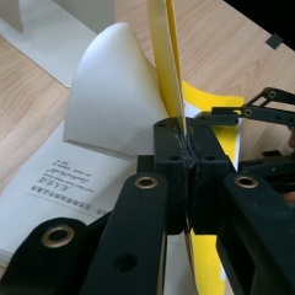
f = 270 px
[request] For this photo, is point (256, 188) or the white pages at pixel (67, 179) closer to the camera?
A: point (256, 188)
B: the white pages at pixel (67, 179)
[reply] A
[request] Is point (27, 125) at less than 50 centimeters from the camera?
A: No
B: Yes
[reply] B
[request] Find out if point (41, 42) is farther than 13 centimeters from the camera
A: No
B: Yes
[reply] B
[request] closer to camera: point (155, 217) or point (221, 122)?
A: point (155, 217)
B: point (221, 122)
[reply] A
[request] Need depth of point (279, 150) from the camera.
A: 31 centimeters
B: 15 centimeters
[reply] A
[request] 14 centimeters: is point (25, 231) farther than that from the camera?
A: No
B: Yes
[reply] B
